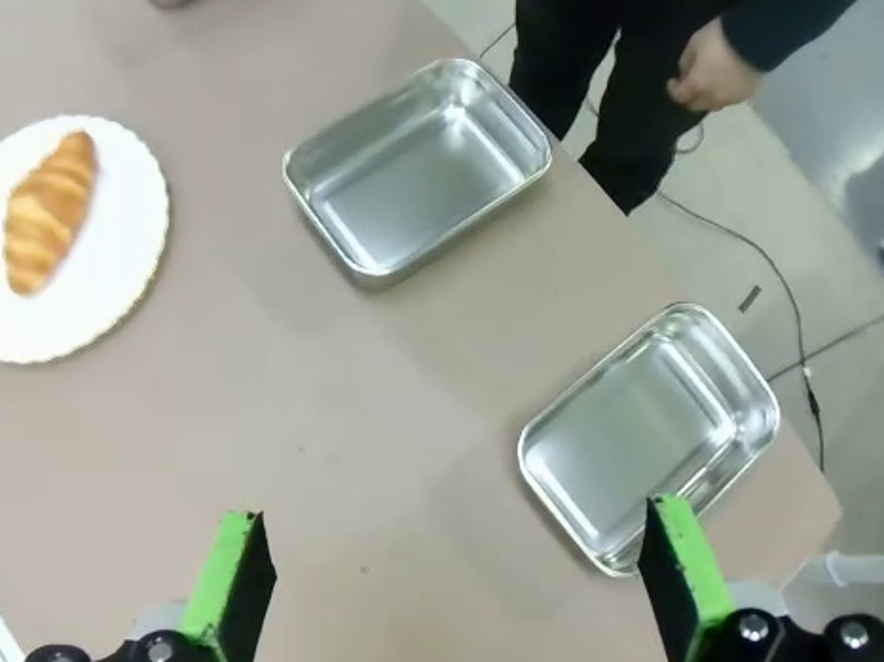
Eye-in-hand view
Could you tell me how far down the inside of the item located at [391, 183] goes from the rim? 1.8 in
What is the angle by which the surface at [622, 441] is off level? 2°
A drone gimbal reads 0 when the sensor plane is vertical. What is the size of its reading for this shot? 73°
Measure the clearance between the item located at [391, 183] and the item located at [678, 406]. 5.2 in
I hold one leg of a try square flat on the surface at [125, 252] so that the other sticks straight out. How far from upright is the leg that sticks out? 7°
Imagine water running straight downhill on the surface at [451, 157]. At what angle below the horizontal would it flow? 4°
